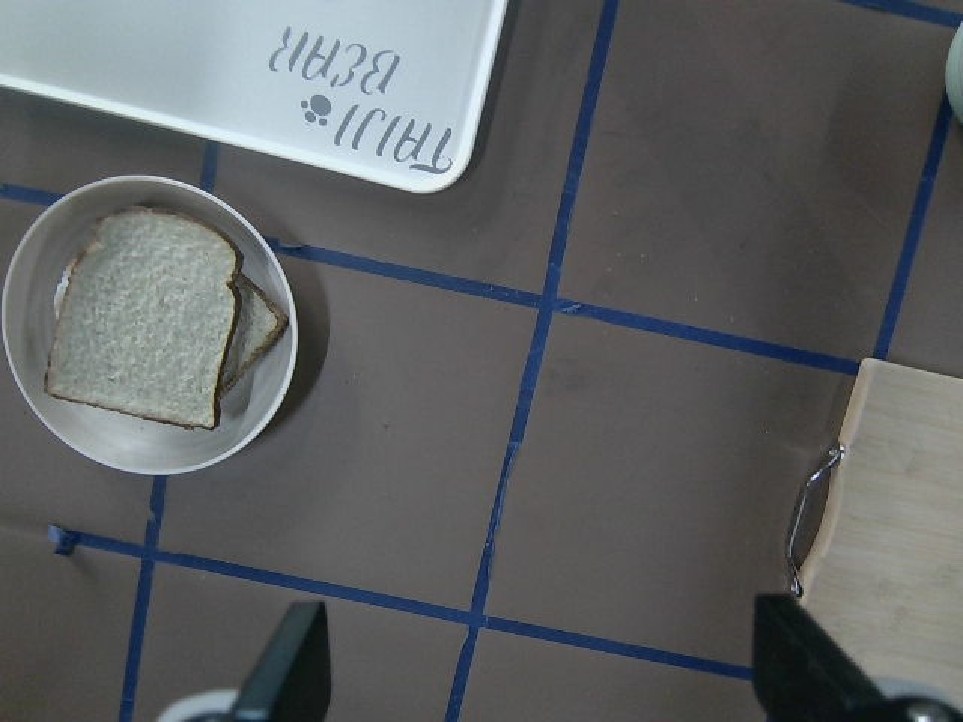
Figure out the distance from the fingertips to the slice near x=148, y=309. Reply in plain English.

About 37.8 centimeters.

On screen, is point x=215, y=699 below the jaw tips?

Yes.

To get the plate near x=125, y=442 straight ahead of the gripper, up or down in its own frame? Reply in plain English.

You'd move down.

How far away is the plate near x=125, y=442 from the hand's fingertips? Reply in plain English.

The plate near x=125, y=442 is 42.5 centimeters away.

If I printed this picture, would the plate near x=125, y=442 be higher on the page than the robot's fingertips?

Yes.

